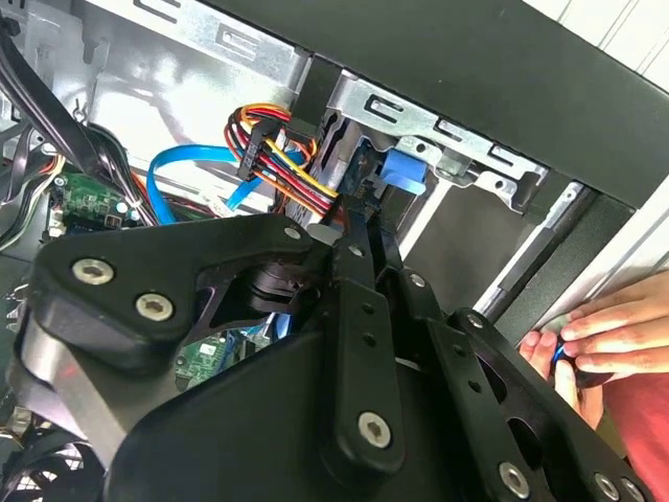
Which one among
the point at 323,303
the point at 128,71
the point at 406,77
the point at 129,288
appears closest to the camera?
the point at 129,288

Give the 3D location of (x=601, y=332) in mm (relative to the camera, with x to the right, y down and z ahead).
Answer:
(253, 78, 386)

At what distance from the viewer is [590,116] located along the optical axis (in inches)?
5.22

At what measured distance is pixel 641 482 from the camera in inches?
3.20

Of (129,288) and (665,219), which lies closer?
(129,288)

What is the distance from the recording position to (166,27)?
0.368 feet

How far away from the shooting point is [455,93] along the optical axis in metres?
0.125

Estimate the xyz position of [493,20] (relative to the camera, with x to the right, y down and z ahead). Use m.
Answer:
(0.045, -0.064, 0.116)

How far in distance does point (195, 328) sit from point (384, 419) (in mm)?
49

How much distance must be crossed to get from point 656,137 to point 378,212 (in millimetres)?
97

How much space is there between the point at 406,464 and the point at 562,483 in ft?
0.122

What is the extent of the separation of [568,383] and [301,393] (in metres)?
0.409

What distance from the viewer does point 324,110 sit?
0.128 metres

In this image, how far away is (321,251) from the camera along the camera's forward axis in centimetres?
12.0

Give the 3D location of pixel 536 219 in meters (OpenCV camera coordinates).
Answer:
(0.077, -0.011, 0.155)

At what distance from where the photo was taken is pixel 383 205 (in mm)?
166

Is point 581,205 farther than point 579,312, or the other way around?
point 579,312

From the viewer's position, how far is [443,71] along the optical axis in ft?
0.399

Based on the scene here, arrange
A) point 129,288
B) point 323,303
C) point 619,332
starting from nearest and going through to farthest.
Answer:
point 129,288
point 323,303
point 619,332

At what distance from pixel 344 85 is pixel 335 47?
0.012 meters

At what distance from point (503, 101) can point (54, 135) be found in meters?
0.170

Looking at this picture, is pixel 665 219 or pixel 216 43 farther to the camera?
pixel 665 219

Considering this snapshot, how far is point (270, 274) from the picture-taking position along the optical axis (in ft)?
0.352
